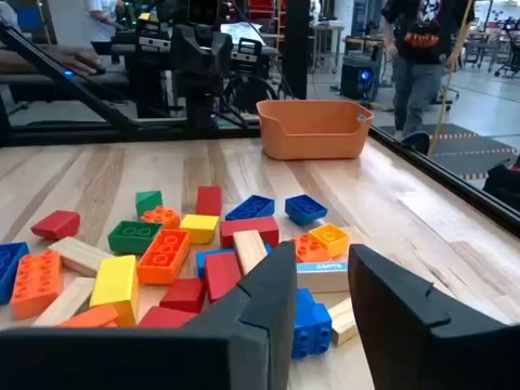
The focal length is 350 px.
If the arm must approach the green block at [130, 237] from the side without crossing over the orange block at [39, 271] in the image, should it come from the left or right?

right

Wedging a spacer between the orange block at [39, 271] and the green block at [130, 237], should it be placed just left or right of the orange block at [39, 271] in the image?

right

